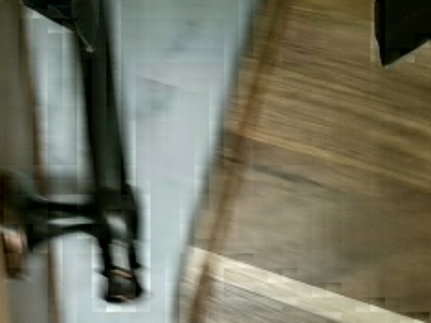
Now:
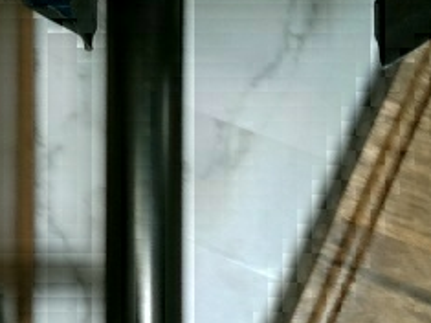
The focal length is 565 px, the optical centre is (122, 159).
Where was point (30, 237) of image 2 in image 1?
[37, 165]
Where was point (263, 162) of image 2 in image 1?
[182, 105]
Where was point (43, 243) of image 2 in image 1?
[46, 166]
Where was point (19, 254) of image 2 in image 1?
[32, 173]
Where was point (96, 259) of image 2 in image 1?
[81, 175]
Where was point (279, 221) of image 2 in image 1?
[195, 141]
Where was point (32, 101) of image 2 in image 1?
[31, 78]
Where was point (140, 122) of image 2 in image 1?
[95, 70]
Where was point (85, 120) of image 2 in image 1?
[66, 88]
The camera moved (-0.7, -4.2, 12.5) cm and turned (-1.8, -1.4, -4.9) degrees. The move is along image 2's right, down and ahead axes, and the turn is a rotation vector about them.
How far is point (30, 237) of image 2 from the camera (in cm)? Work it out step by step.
Same point in image 1: (37, 165)
Lens distortion: small
Corrected for the turn = (37, 165) rotated by (1.8, 1.4, 4.9) degrees = (52, 141)
Shift in y = 141 - 237 = -96 px
Pixels from centre = 141 - 159 = -18 px
Depth = (focal length · move down - pixels from centre · move ahead) / shift = (565 · (-4.2) - (-18) · 12.5) / (-96) = (-2373 - (-225)) / (-96) = -2148 / (-96) = 22.4 cm
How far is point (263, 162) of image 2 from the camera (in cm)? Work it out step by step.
Same point in image 1: (182, 105)
Lens distortion: small
Corrected for the turn = (182, 105) rotated by (1.8, 1.4, 4.9) degrees = (201, 93)
Shift in y = 93 - 162 = -69 px
Pixels from centre = 93 - 159 = -66 px
Depth = (focal length · move down - pixels from centre · move ahead) / shift = (565 · (-4.2) - (-66) · 12.5) / (-69) = (-2373 - (-825)) / (-69) = -1548 / (-69) = 22.4 cm
